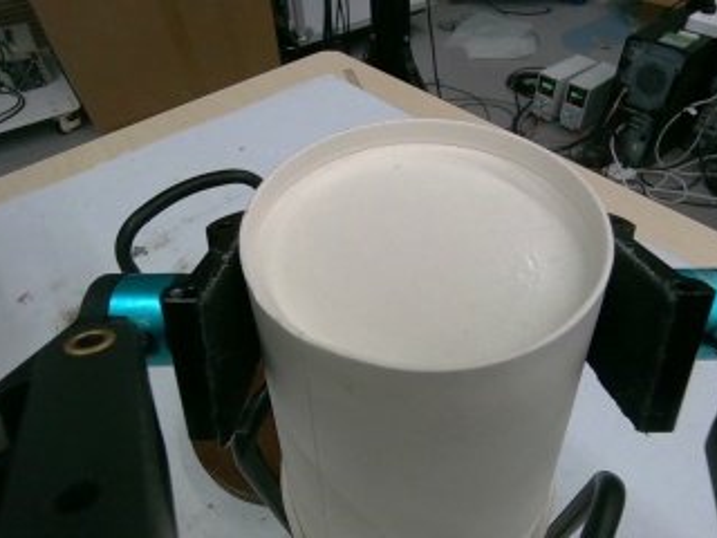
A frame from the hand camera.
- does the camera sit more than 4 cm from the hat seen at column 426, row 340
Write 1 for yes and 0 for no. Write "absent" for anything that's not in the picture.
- absent
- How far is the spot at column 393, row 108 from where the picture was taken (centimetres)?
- 50.2 cm.
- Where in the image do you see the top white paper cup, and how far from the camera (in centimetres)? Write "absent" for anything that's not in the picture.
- column 422, row 326, 7.6 cm
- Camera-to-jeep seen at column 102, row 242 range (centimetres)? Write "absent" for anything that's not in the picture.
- absent
